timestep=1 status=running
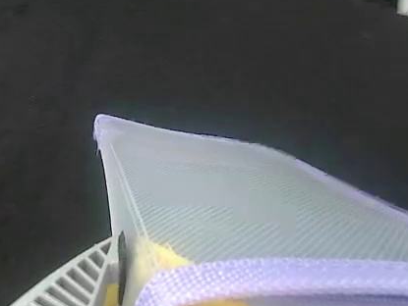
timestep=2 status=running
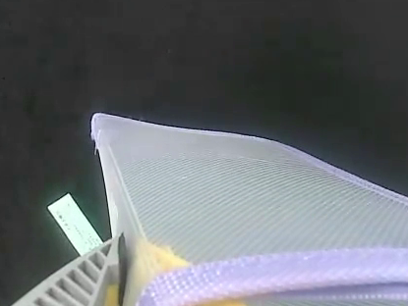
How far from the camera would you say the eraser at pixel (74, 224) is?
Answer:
28.9 centimeters, roughly.
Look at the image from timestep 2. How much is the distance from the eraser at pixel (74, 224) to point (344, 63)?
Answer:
It comes to 23.6 centimeters.
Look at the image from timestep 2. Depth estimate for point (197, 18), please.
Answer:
About 33.3 centimeters from the camera.
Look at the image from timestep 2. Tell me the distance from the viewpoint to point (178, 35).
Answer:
32.8 centimeters.
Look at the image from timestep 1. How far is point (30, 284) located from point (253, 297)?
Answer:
Roughly 20.2 centimeters in a straight line.
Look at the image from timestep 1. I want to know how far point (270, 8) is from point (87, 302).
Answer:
It's about 31.3 centimeters.
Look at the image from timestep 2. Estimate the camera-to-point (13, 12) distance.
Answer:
I'd say 30.1 centimeters.
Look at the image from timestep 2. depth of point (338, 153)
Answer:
Estimated at 34.6 centimeters.
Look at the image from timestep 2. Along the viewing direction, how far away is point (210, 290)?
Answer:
Depth: 10.0 centimeters.
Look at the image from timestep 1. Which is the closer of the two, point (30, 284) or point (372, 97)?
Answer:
Pretty sure it's point (30, 284).
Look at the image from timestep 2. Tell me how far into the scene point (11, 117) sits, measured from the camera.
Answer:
It's roughly 29.1 centimeters from the lens.
